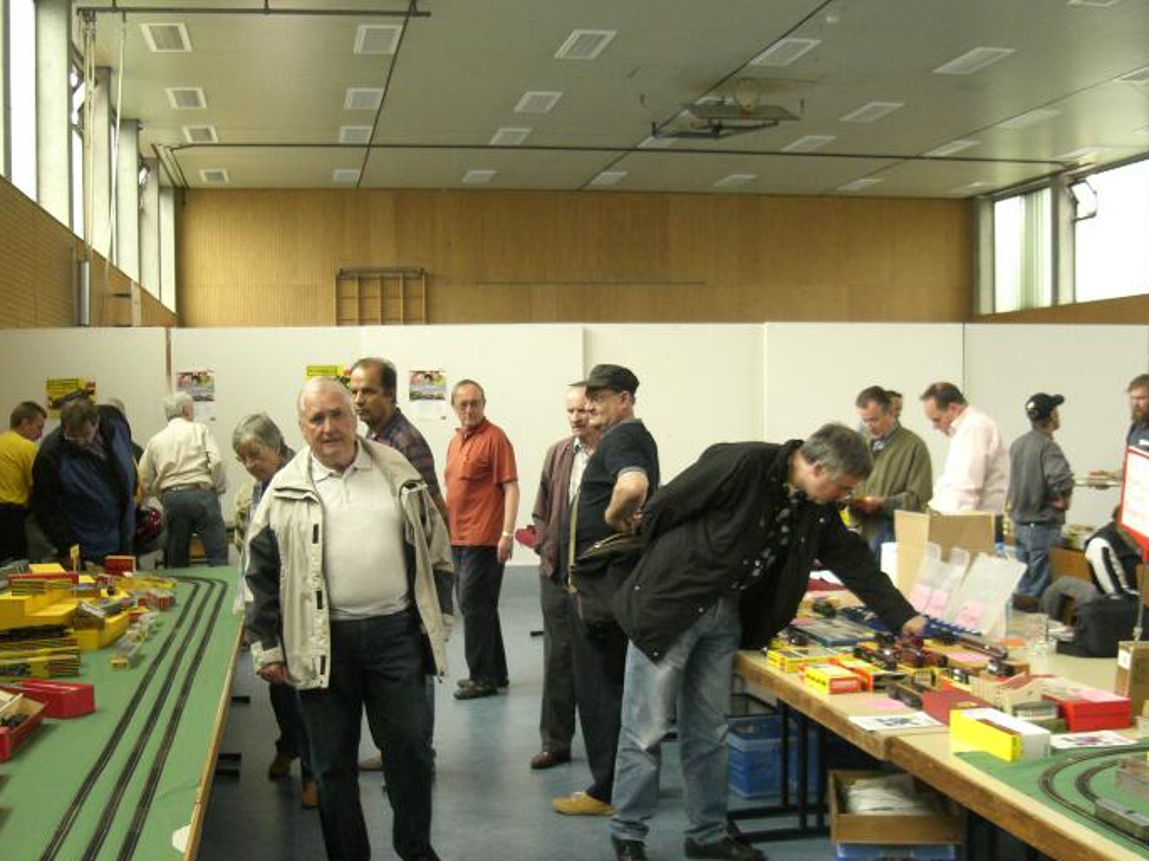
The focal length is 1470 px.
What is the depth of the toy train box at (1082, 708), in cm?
406.8
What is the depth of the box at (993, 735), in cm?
387.3
